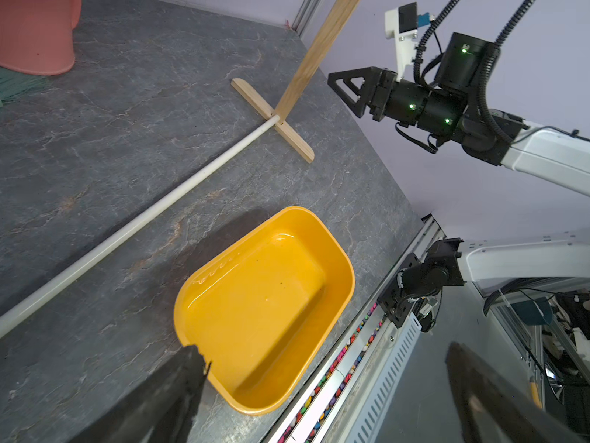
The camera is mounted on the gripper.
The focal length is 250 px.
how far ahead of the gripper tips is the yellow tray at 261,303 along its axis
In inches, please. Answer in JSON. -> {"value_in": 8.2}
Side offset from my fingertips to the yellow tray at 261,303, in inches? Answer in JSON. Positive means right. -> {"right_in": -3.3}
